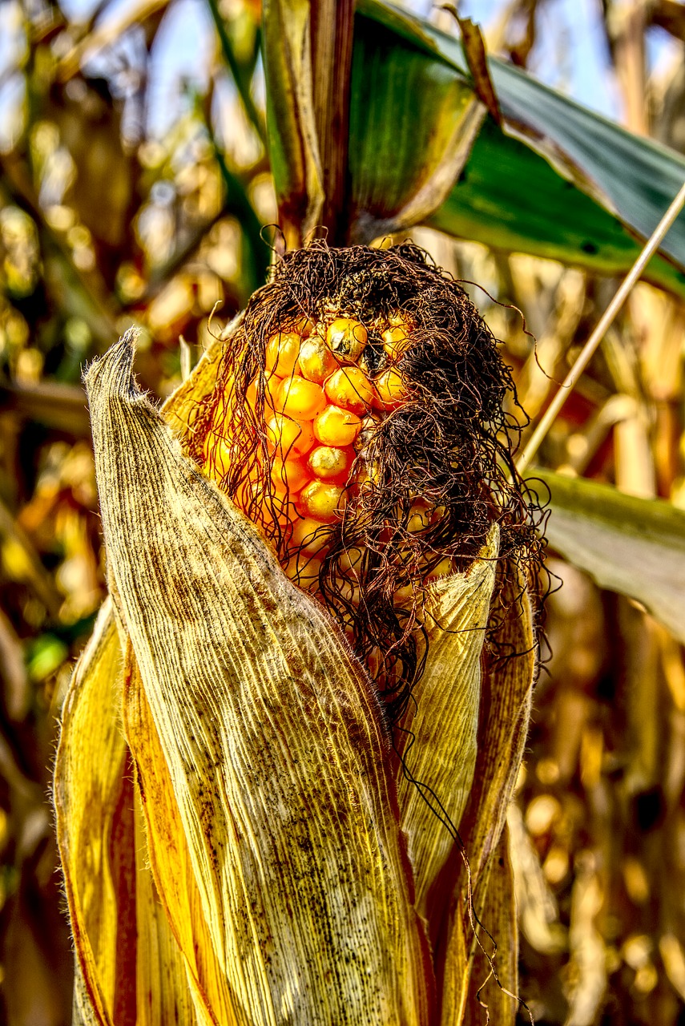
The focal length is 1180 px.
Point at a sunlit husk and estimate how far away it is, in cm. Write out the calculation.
Position in the image: (444, 719)
Endpoints: (422, 913), (493, 526)
Apparent size = √((493 − 422)² + (913 − 526)²) = 393 px
Actual size ≈ 8.0 cm
Depth = focal length × actual size ÷ apparent size = 1180 × 8.0 ÷ 393 = 24.0 cm
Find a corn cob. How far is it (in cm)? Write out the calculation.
Position in the image: (368, 442)
Endpoints: (336, 252), (401, 708)
Apparent size = √((401 − 336)² + (708 − 252)²) = 461 px
Actual size ≈ 9.5 cm
Depth = focal length × actual size ÷ apparent size = 1180 × 9.5 ÷ 461 = 24.3 cm
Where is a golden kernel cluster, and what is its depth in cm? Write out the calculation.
Position in the image: (320, 427)
Endpoints: (289, 575), (343, 318)
Apparent size = √((343 − 289)² + (575 − 318)²) = 263 px
Actual size ≈ 5.4 cm
Depth = focal length × actual size ÷ apparent size = 1180 × 5.4 ÷ 263 = 24.2 cm
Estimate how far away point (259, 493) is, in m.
0.244
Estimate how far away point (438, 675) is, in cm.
23.7
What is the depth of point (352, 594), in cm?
24.8
